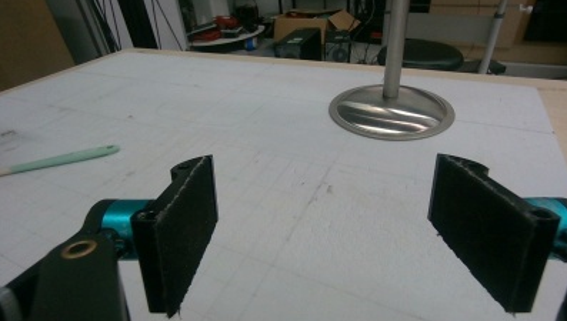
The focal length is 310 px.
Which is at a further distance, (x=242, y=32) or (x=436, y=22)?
(x=242, y=32)

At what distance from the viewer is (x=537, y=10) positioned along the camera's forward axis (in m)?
2.064

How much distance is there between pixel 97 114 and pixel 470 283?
0.479 m

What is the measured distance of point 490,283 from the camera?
74 mm

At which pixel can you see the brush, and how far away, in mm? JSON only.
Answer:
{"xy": [62, 161], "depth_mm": 342}

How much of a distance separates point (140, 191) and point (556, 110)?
46.4cm

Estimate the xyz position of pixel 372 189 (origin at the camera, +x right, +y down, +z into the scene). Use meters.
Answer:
(0.077, 0.025, 0.268)

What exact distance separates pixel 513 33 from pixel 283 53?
1.567m

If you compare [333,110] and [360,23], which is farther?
[360,23]

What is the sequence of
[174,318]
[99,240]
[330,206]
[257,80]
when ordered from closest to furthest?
[99,240], [174,318], [330,206], [257,80]

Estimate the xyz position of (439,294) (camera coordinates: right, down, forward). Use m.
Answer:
(0.095, 0.082, 0.184)

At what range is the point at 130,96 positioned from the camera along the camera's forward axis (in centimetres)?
49.3

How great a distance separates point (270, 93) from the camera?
1.501ft

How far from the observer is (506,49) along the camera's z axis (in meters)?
2.220

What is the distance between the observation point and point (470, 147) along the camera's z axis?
1.003 ft

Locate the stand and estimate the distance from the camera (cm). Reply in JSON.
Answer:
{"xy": [392, 111], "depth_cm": 36.0}

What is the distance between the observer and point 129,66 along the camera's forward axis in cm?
63.0

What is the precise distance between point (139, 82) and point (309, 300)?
50.1cm

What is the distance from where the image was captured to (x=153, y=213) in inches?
2.71
